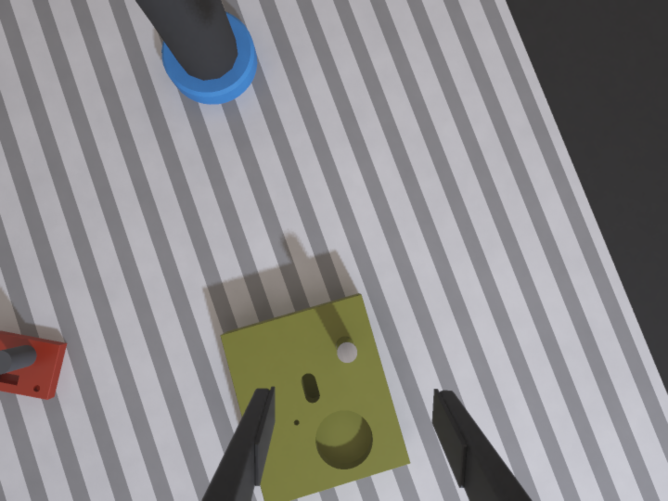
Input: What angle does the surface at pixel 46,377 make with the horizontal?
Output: 1°
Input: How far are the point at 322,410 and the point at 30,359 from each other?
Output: 0.270 metres
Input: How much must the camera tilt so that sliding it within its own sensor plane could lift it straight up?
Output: 86°
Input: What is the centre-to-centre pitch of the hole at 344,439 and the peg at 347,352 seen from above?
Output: 0.082 metres
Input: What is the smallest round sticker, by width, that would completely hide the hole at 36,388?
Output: 0.006 metres
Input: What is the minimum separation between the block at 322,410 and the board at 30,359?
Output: 0.153 metres
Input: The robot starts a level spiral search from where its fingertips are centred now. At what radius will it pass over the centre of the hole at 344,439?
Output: 0.093 metres
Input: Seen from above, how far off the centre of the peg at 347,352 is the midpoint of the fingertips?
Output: 0.013 metres
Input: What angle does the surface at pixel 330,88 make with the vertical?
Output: 90°
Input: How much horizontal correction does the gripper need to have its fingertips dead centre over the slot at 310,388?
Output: 0.054 metres
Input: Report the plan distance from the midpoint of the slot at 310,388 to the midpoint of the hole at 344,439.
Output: 0.054 metres
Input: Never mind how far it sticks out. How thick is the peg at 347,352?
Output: 0.017 metres
